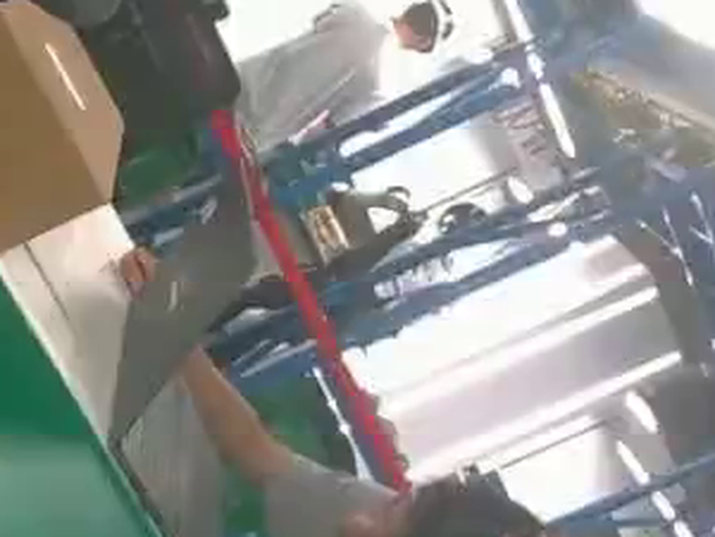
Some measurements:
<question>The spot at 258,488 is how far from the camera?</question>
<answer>136 cm</answer>
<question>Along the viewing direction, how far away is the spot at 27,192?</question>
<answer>87 cm</answer>
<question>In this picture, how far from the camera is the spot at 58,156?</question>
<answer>86 cm</answer>
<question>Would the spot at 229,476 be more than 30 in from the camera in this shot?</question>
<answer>yes</answer>
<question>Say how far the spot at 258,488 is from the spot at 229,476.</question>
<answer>6 cm</answer>
